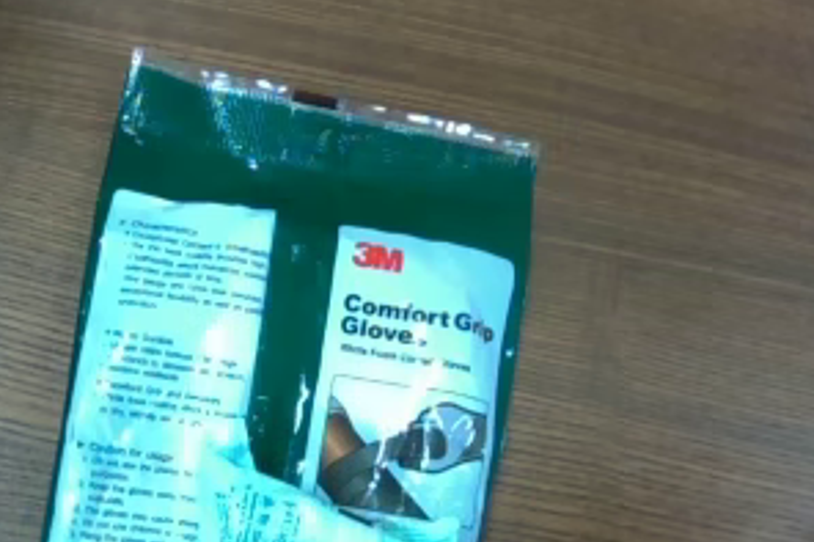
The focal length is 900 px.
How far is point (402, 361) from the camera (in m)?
0.271
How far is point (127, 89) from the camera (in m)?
0.288
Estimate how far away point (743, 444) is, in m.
0.299
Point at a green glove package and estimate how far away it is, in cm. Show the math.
Position in the image: (292, 370)
Endpoints: (66, 420), (484, 491)
Span in the image = √((484 - 66)² + (491 - 420)²) = 424 px
Physical span ≈ 12.5 cm
Depth = focal length · physical span / span in the image = 900 · 12.5 / 424 = 26.5 cm
